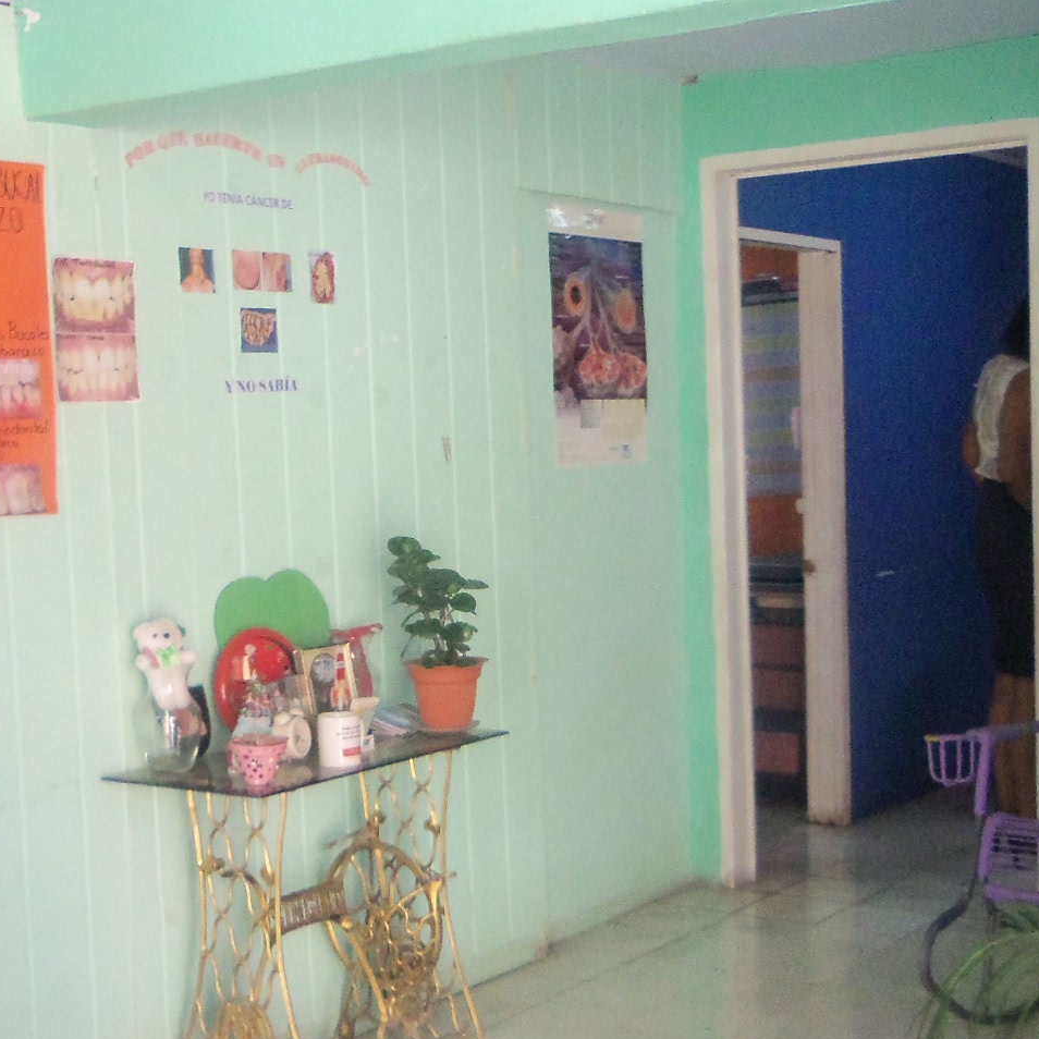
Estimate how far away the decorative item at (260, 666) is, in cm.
392.1
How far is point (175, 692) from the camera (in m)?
3.631
